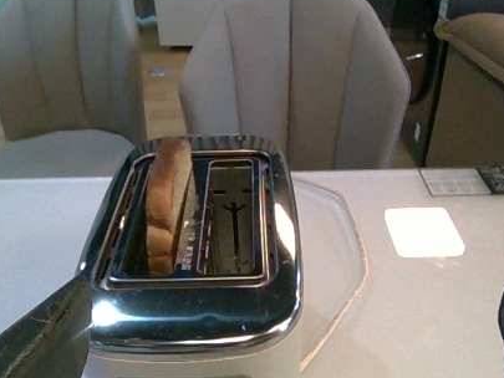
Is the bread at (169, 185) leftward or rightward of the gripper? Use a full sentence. The bread at (169, 185) is positioned to the gripper's left.
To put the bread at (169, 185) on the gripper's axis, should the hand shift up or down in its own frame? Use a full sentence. In the gripper's frame, pointing straight at the bread at (169, 185) requires the gripper to move down.
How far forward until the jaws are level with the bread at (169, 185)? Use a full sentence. Counting only the direction the gripper points, the bread at (169, 185) is ahead of the jaw tips by 23.1 cm.
